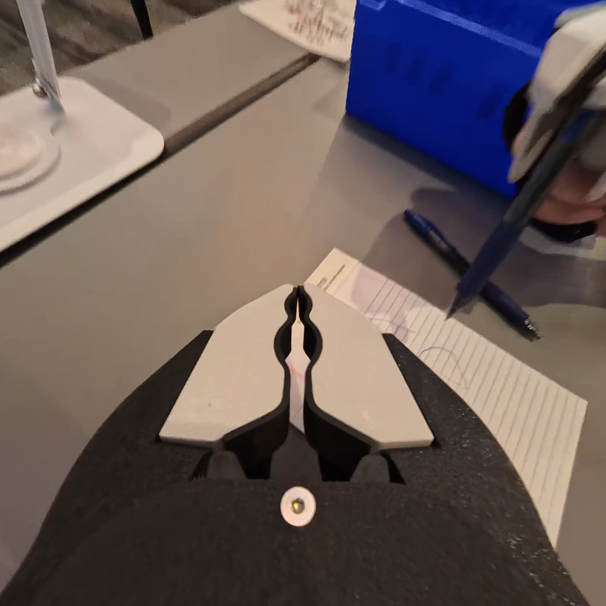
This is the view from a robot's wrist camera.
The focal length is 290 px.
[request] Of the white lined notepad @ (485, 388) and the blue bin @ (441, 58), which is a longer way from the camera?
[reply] The blue bin
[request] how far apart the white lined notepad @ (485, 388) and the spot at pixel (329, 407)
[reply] Roughly 17.2 centimeters
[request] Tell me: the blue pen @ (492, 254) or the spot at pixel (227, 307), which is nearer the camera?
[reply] The blue pen @ (492, 254)
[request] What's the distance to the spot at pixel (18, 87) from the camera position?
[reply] Roughly 141.6 centimeters
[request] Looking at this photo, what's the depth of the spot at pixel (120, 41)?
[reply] Roughly 167.6 centimeters
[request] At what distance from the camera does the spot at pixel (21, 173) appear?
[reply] Roughly 23.3 centimeters
